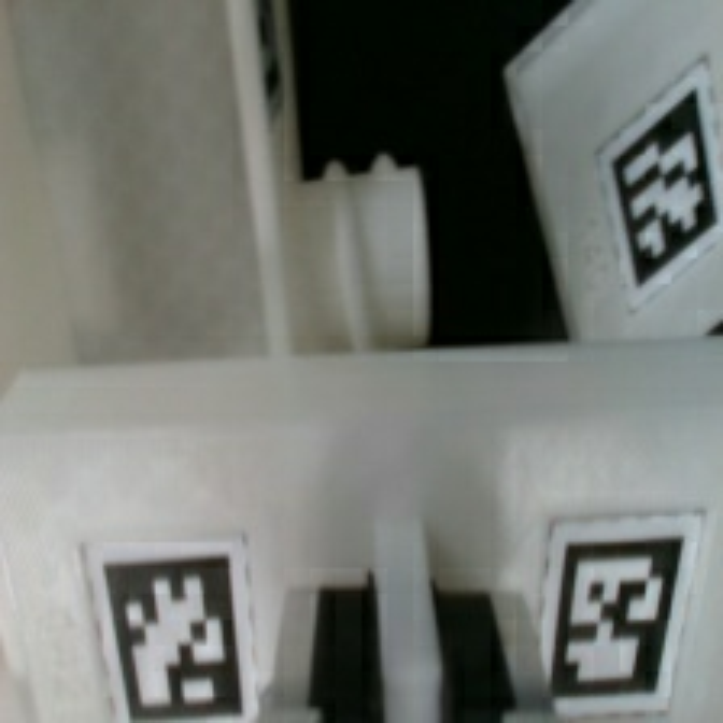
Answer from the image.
The depth of the surface at (595, 292) exceeds that of the surface at (450, 495) by 5.0 cm.
From the surface at (685, 301) to the surface at (430, 250) it is 6.2 cm.
Looking through the camera, the surface at (685, 301) is about 12.4 cm away.
Judging by eye, the surface at (427, 472) is 7.2 cm from the camera.
The camera sees the surface at (259, 485) at a depth of 7.2 cm.
The surface at (430, 250) appears at a camera distance of 13.0 cm.
Along the camera's viewing axis, the surface at (369, 85) is 12.1 cm out.
